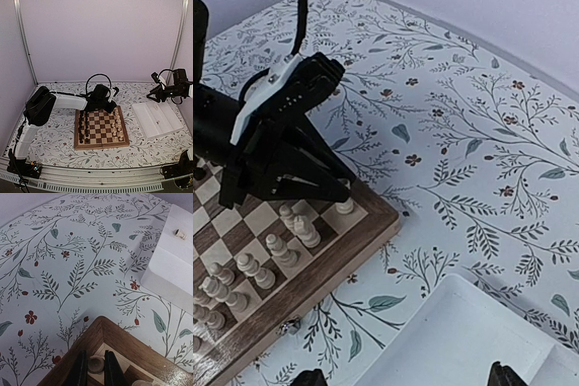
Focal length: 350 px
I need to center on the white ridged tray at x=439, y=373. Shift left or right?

I'm going with right.

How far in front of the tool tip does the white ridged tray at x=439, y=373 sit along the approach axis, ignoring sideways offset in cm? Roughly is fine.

Approx. 11 cm.

